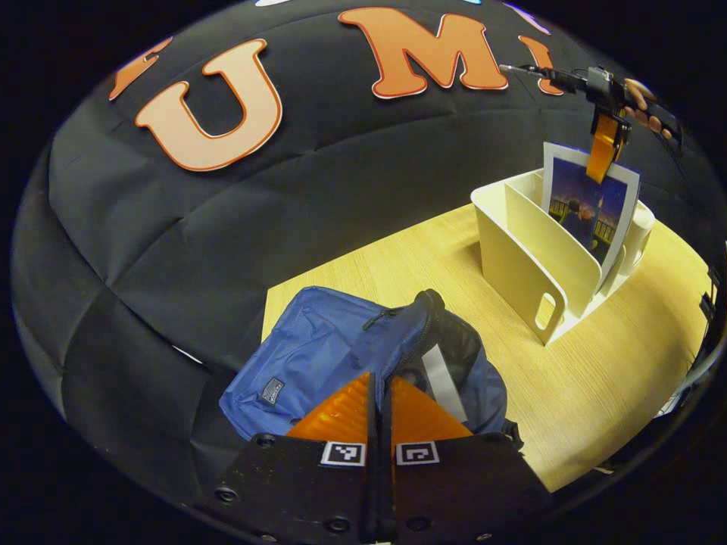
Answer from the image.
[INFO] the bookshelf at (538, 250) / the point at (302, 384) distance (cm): 49
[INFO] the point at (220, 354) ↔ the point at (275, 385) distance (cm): 40
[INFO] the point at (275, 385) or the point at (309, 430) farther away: point at (275, 385)
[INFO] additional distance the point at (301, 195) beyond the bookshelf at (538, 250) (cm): 14
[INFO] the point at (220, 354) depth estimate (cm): 61
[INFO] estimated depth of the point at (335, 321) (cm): 41
